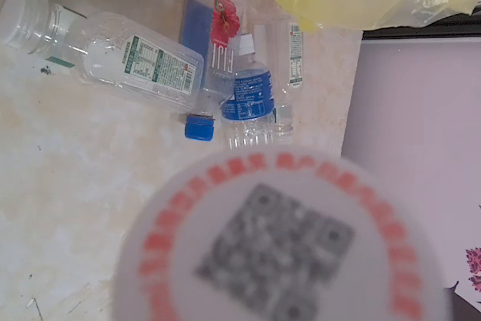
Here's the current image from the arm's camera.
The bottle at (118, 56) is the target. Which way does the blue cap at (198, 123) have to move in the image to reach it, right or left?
left
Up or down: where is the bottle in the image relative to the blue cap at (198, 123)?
up
